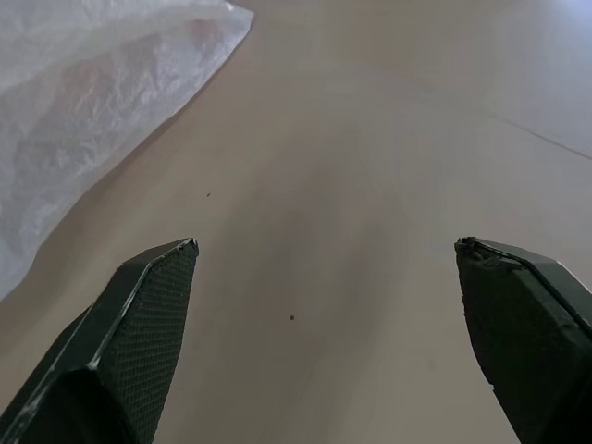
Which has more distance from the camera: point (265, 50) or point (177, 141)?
point (265, 50)
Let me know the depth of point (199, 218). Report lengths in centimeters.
roughly 20.9 cm
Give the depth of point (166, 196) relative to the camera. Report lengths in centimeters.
roughly 21.5 cm
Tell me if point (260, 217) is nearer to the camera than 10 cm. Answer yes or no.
no
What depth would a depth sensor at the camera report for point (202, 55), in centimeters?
roughly 27.5 cm
